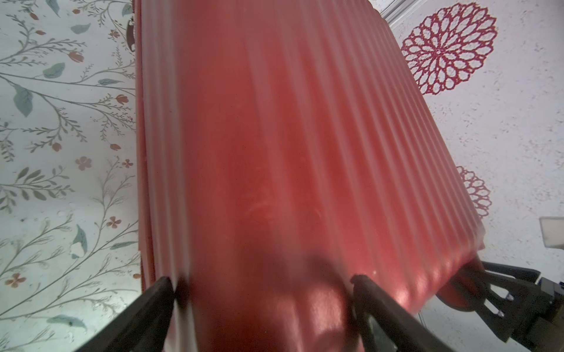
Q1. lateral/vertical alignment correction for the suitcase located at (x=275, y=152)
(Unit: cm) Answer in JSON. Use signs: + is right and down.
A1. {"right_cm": 0, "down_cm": -5}

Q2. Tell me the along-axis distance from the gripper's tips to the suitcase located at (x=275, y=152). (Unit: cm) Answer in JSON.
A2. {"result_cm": 3}

